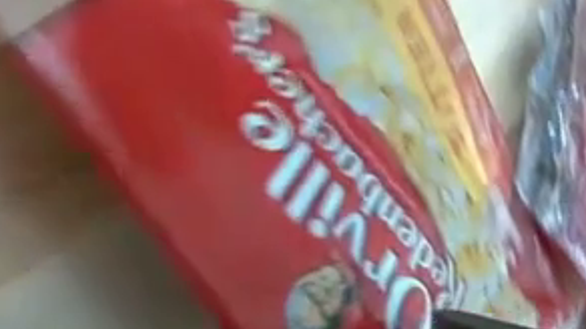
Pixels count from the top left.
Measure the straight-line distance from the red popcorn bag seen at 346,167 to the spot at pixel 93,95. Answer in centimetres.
4.1 cm
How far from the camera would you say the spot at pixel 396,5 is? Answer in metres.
0.123 m
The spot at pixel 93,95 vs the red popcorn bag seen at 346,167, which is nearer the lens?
The spot at pixel 93,95
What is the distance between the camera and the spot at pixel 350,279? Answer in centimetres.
9.7 cm
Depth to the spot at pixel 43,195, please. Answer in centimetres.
7.7 cm
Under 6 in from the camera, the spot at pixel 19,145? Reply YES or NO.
YES
